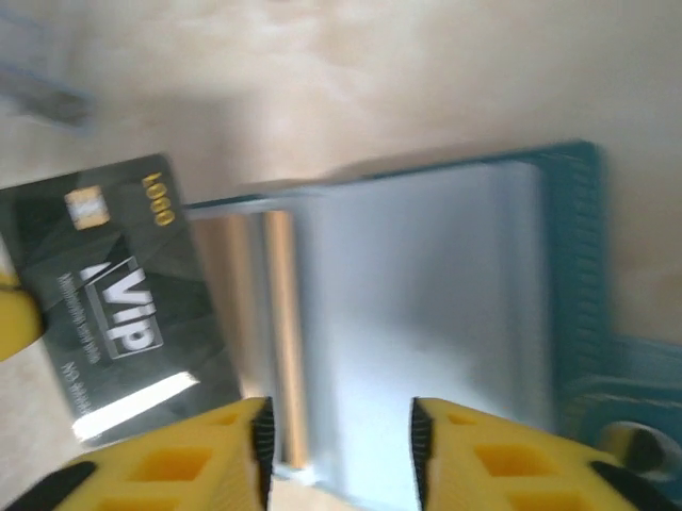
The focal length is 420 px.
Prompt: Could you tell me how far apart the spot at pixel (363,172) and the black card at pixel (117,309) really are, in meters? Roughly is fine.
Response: 0.09m

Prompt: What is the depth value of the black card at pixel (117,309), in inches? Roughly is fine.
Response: 5in

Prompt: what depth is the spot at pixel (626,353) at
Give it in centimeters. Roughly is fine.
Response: 9cm

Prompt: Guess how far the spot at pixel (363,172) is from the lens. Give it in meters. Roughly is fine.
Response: 0.12m

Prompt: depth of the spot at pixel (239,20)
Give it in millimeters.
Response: 149mm

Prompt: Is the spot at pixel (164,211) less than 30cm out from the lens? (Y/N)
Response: Y

